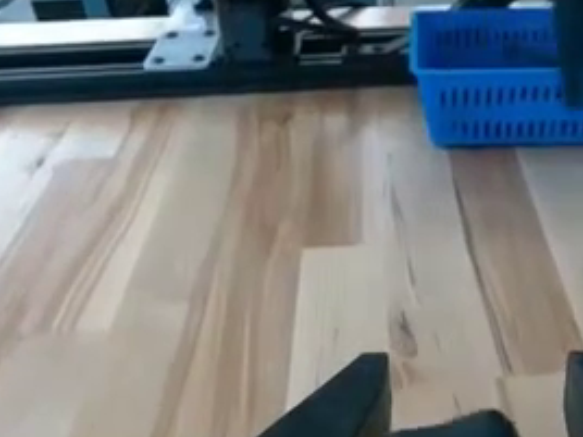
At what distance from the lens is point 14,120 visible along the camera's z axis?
1.833 feet

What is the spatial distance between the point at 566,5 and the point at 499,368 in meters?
0.150

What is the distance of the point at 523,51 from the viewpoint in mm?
503

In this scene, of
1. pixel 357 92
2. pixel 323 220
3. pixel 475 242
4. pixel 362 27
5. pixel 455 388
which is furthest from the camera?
pixel 362 27

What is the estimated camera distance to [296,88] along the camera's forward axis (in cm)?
54.8

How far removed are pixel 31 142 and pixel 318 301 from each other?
0.275 meters

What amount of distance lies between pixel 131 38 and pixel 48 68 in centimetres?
8.1

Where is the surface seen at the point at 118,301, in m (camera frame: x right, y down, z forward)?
(-0.083, 0.042, 0.367)

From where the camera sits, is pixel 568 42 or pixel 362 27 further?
pixel 362 27

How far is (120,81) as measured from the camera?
0.565 meters

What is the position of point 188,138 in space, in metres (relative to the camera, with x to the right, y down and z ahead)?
(-0.067, -0.054, 0.507)

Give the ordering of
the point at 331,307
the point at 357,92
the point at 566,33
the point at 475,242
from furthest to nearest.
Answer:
1. the point at 357,92
2. the point at 475,242
3. the point at 331,307
4. the point at 566,33

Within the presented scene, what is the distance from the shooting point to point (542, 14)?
49.2 centimetres

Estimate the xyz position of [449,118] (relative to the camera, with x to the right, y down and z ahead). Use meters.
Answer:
(0.099, -0.063, 0.438)

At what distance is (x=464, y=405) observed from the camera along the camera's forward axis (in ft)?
0.914

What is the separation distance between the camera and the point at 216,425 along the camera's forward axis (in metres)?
0.291

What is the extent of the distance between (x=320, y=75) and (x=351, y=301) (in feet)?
0.824

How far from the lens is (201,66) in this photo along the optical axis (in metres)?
0.552

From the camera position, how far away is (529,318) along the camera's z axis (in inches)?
12.40

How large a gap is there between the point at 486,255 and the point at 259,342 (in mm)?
124

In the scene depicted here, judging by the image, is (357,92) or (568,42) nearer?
(568,42)

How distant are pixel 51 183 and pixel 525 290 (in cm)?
30.3

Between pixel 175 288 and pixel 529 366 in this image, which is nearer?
pixel 529 366
